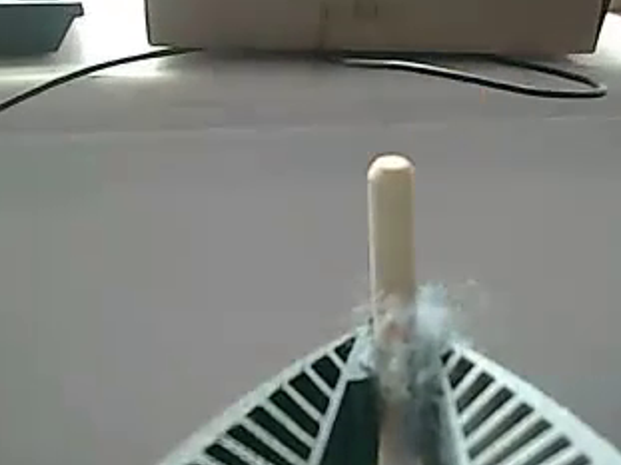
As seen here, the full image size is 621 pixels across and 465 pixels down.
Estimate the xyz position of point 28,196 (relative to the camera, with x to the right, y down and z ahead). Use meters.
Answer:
(-0.114, -0.015, 0.387)

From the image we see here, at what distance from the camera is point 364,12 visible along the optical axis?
352mm

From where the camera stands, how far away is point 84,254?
1.327ft

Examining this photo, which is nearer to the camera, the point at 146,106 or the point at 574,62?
the point at 146,106

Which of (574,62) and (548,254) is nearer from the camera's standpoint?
(574,62)

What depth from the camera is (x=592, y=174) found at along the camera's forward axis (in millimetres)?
426

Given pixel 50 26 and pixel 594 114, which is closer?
pixel 50 26

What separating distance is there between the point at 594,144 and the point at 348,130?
122 mm

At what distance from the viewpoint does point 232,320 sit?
1.423ft

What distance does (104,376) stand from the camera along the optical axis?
0.44 m

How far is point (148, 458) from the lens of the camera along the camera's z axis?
18.24 inches

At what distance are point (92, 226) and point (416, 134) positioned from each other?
145mm

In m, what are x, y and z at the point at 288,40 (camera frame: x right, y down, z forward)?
(-0.008, -0.075, 0.354)

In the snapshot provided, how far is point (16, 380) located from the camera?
16.93 inches

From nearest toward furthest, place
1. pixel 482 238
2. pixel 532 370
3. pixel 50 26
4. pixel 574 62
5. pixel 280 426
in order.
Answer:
pixel 280 426 < pixel 50 26 < pixel 574 62 < pixel 482 238 < pixel 532 370

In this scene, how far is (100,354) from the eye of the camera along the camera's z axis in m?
0.43

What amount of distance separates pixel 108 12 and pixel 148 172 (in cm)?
7.0

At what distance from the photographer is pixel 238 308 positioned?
43.0 cm

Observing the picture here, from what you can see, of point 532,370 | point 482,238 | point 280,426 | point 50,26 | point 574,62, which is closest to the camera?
point 280,426

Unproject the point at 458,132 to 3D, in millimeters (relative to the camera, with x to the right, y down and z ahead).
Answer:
(67, -45, 402)

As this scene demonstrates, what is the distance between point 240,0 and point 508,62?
117mm

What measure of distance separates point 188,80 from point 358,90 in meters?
0.07

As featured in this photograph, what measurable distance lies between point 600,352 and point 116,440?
25.5 centimetres
